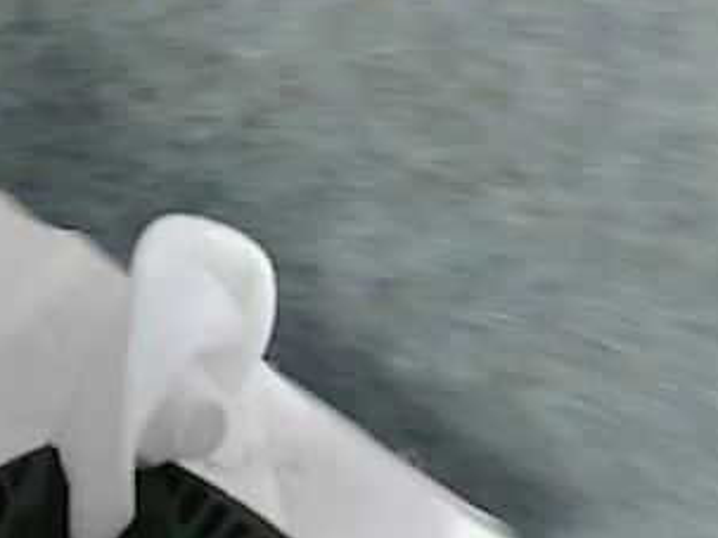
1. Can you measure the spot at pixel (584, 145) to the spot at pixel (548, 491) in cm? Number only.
8.2
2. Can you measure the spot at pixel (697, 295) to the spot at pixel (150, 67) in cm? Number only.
13.6
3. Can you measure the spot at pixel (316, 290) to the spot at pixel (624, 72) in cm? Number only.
9.4
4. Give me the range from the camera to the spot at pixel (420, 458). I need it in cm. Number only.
23.6
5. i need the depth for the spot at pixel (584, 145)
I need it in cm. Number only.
26.6
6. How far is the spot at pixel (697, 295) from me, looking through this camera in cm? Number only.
25.9
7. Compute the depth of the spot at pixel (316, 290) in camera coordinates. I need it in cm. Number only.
24.4
